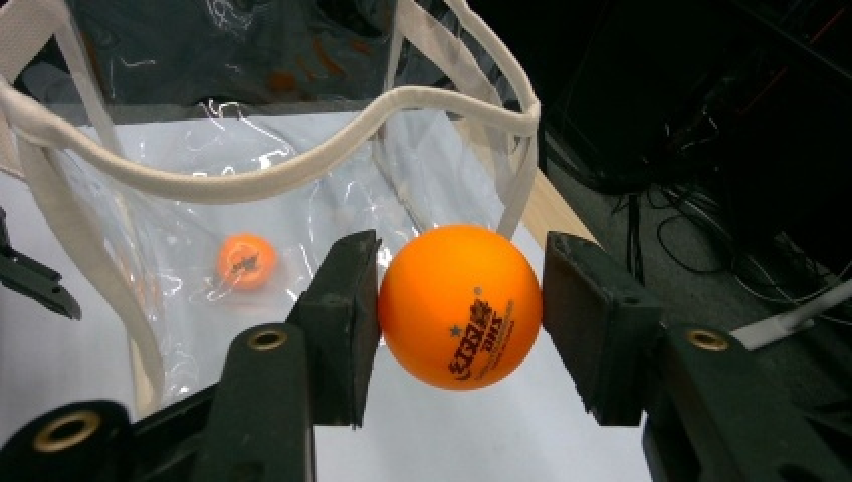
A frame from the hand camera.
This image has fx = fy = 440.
Before I do anything, I need to know how wide the orange ping-pong ball at x=246, y=262 is. Report lengths in cm. Format: JSON Answer: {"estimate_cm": 3.9}
Is the orange ping-pong ball at x=246, y=262 or the bag at x=296, y=123 the nearer one? Format: JSON Answer: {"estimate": "orange ping-pong ball"}
